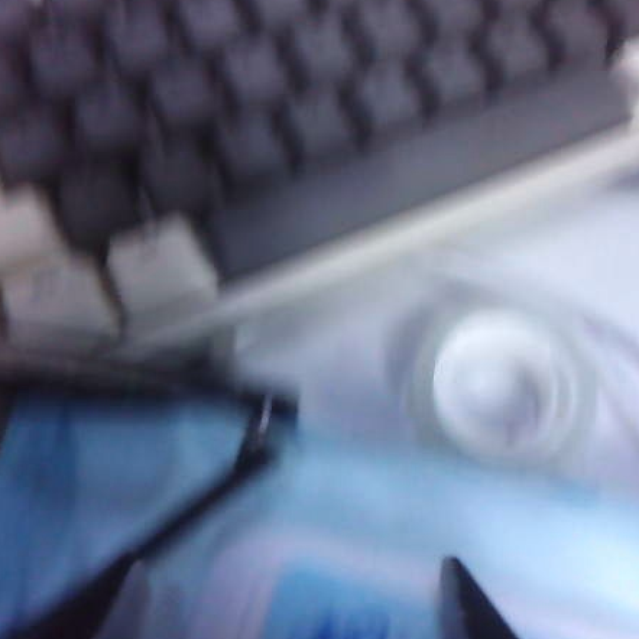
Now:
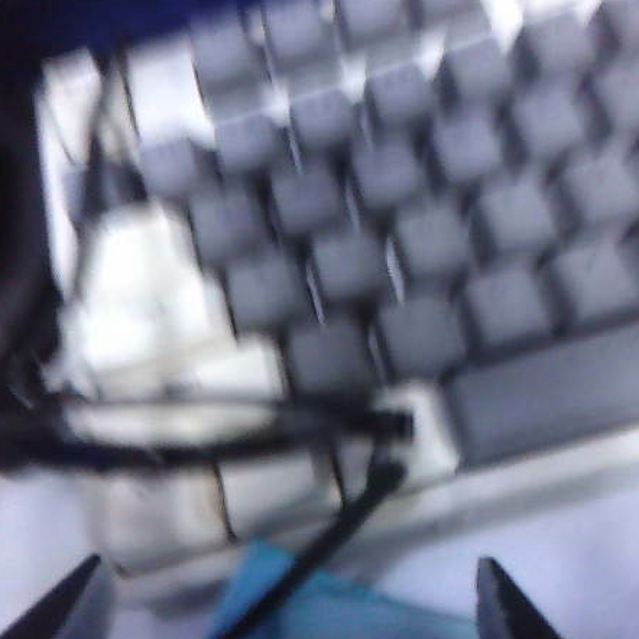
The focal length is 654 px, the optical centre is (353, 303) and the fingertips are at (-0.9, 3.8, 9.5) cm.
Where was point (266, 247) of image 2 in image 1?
[29, 112]
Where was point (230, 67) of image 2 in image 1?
out of view
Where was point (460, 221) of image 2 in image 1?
[209, 83]
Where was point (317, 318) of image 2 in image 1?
[85, 172]
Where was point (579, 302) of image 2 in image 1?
[307, 146]
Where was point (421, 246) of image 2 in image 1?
[175, 105]
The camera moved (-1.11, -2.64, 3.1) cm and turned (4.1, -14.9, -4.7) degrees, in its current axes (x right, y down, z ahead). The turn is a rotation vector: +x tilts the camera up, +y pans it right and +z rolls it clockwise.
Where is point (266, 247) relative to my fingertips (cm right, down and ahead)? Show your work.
Same point in image 1: (29, 112)
Lens distortion: small
Corrected for the turn = (29, 112) rotated by (-4.1, 14.9, 4.7) degrees = (237, 159)
Shift in y = 159 - 247 = -88 px
Pixels from centre = 159 - 303 = -144 px
Depth = (focal length * move down - pixels from centre * move ahead) / shift = (654 * (-2.64) - (-144) * 3.1) / (-88) = (-1726.56 - (-446.4)) / (-88) = -1280.16 / (-88) = 14.5 cm
Right of the camera = (x - centre x) * depth / focal length = (266 - 353) * 14.5 / 654 = -1.9 cm
Down from the camera = (y - centre y) * depth / focal length = (247 - 303) * 14.5 / 654 = -1.2 cm
Offset = (right, down, depth) - fingertips = (-1.9, -1.2, 14.5) - (-0.9, 3.8, 9.5) = (-1.0, -5.0, 5.0) cm
Would closing now pinch that exact spot? no
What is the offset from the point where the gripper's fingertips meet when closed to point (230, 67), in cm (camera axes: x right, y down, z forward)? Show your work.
Same point in image 1: out of view, so can't triangulate
Estimated depth ~ 16.6 cm
Right of the camera = (x - centre x) * depth / focal length = (230 - 353) * 16.6 / 654 = -3.1 cm
Down from the camera = (y - centre y) * depth / focal length = (67 - 303) * 16.6 / 654 = -6.0 cm
Offset = (right, down, depth) - fingertips = (-3.1, -6.0, 16.6) - (-0.9, 3.8, 9.5) = (-2.2, -9.8, 7.1) cm
Would closing now pinch that exact spot? no
